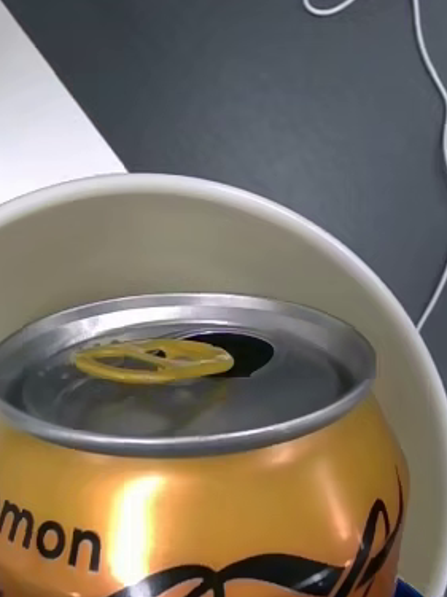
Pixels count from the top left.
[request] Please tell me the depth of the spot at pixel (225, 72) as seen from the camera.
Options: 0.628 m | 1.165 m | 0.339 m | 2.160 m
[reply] 1.165 m
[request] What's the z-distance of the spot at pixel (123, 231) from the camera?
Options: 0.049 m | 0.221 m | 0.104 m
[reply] 0.221 m
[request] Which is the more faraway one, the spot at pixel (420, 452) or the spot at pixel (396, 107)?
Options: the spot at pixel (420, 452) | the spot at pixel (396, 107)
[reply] the spot at pixel (396, 107)
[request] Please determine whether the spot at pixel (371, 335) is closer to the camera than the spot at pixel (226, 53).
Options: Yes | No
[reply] Yes
